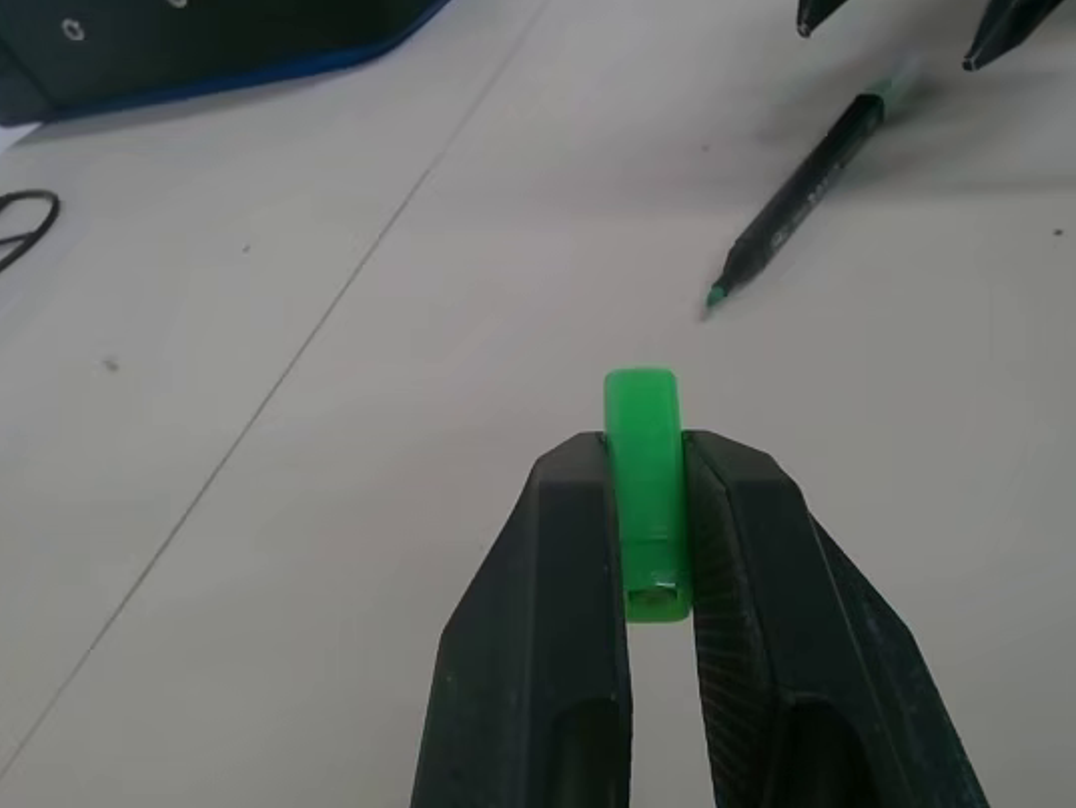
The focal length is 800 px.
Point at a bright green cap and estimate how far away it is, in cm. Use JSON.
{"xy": [644, 424], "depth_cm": 9.6}
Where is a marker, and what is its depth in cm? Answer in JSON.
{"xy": [858, 123], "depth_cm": 24.3}
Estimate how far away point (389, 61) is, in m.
0.444
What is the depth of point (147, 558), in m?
0.208
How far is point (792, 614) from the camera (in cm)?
6.5
